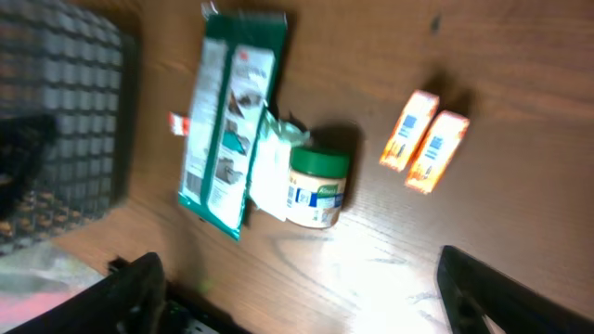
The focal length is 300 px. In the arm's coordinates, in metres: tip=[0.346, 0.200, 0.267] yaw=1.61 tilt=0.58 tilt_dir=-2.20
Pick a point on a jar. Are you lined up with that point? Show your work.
Jar: at (318, 171)
Where the gripper would land: (406, 179)
Offset right in the picture: about -0.080 m
Offset up in the picture: about 0.011 m
Picture right, in the arm's axes = (cos(yaw), sin(yaw)) = (cos(1.61), sin(1.61)) = (-0.039, 0.999)
Picture up, in the arm's axes = (-sin(yaw), cos(yaw)) = (-0.999, -0.039)
Move = offset right * picture right + offset up * picture up = -0.080 * (-0.039, 0.999) + 0.011 * (-0.999, -0.039) = (-0.008, -0.080) m
New position = tip + move = (0.346, 0.200) + (-0.008, -0.080) = (0.338, 0.120) m
Length of the move = sqrt((-0.008)^2 + (-0.080)^2) = 0.080 m
Lined up (within 0.02 m)? 0.080 >= 0.02, so no
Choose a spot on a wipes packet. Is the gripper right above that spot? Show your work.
Wipes packet: at (244, 36)
Where the gripper would land: (406, 179)
Offset right in the picture: about -0.197 m
Offset up in the picture: about 0.175 m
Picture right, in the arm's axes = (cos(yaw), sin(yaw)) = (cos(1.61), sin(1.61)) = (-0.039, 0.999)
Picture up, in the arm's axes = (-sin(yaw), cos(yaw)) = (-0.999, -0.039)
Move = offset right * picture right + offset up * picture up = -0.197 * (-0.039, 0.999) + 0.175 * (-0.999, -0.039) = (-0.167, -0.204) m
New position = tip + move = (0.346, 0.200) + (-0.167, -0.204) = (0.179, -0.004) m
Length of the move = sqrt((-0.167)^2 + (-0.204)^2) = 0.264 m
Lined up (within 0.02 m)? 0.264 >= 0.02, so no
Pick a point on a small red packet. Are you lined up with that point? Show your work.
Small red packet: at (446, 133)
Where the gripper would land: (406, 179)
Offset right in the picture: about 0.039 m
Offset up in the picture: about 0.051 m
Picture right, in the arm's axes = (cos(yaw), sin(yaw)) = (cos(1.61), sin(1.61)) = (-0.039, 0.999)
Picture up, in the arm's axes = (-sin(yaw), cos(yaw)) = (-0.999, -0.039)
Move = offset right * picture right + offset up * picture up = 0.039 * (-0.039, 0.999) + 0.051 * (-0.999, -0.039) = (-0.052, 0.037) m
New position = tip + move = (0.346, 0.200) + (-0.052, 0.037) = (0.294, 0.237) m
Length of the move = sqrt((-0.052)^2 + 0.037^2) = 0.064 m
Lined up (within 0.02 m)? 0.064 >= 0.02, so no
